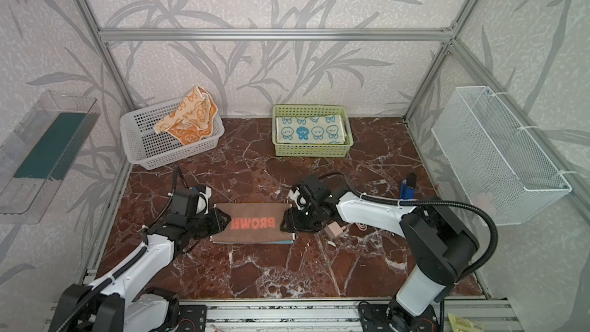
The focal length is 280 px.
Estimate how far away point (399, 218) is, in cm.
51.6
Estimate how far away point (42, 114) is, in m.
0.749
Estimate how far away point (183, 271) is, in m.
0.844
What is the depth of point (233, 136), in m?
1.183
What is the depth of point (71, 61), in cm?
87.4
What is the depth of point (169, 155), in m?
1.028
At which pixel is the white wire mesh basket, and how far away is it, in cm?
(495, 177), 80.7 cm
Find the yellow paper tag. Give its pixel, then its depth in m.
(460, 326), 0.735 m
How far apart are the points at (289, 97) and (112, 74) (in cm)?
70.1
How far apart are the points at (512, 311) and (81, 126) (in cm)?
124.0
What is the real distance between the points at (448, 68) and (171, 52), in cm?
101.5
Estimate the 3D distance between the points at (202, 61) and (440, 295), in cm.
98.7
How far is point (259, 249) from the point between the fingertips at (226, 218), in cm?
14.0
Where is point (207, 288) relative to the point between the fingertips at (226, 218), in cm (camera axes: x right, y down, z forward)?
-4.8, 18.3, -6.4
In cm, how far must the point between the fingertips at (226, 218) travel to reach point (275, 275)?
21.8
